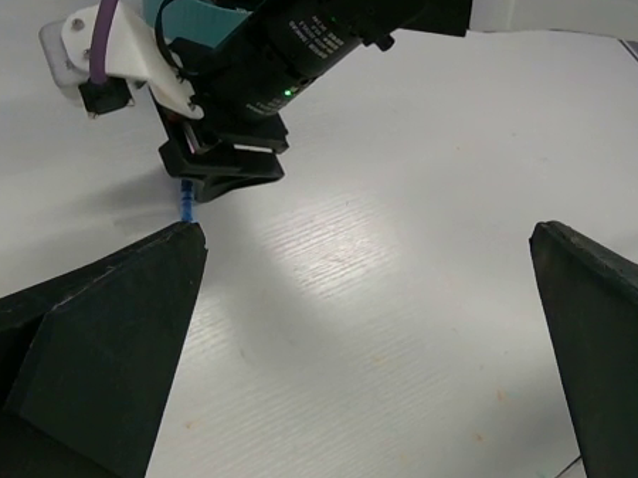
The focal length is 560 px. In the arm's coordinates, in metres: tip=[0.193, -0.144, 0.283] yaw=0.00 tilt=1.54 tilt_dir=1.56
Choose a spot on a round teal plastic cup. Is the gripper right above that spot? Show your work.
Round teal plastic cup: at (193, 20)
Where the gripper would land: (240, 438)
Offset right in the image ≈ -0.093 m
Offset up in the image ≈ 0.290 m
Image right, in the arm's axes = (cos(yaw), sin(yaw)) = (cos(0.00), sin(0.00)) = (1.000, 0.000)
Image up, in the arm's axes = (-sin(yaw), cos(yaw)) = (0.000, 1.000)
Move = offset right · image right + offset up · image up = -0.093 · (1.000, 0.000) + 0.290 · (0.000, 1.000) = (-0.093, 0.290) m
Goal = tip + move = (0.193, -0.144) + (-0.093, 0.290) = (0.100, 0.146) m
Distance to move = √((-0.093)² + 0.290²) = 0.305 m
Lined up (within 0.02 m)? 0.305 ≥ 0.02, so no
